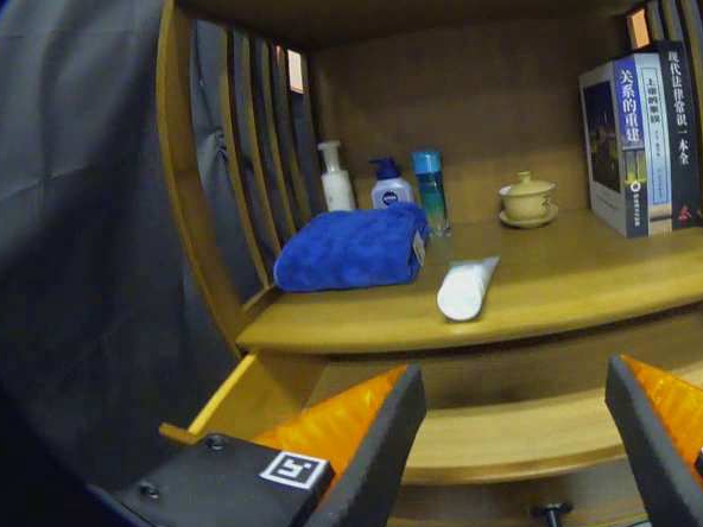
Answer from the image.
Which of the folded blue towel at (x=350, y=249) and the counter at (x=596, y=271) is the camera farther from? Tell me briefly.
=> The folded blue towel sits farther back.
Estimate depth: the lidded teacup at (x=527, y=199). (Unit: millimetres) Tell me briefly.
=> It's roughly 516 mm from the lens.
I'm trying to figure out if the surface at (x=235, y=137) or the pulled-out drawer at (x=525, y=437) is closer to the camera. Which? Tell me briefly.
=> The pulled-out drawer at (x=525, y=437) is the nearer one.
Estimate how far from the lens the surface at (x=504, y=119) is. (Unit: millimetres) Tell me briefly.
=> Looks like 568 mm.
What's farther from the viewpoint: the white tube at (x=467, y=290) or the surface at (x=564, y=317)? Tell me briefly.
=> Probably the white tube at (x=467, y=290).
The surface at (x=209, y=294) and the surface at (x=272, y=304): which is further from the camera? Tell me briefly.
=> the surface at (x=272, y=304)
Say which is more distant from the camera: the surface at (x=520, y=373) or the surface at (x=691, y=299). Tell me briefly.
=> The surface at (x=520, y=373) is the more distant one.
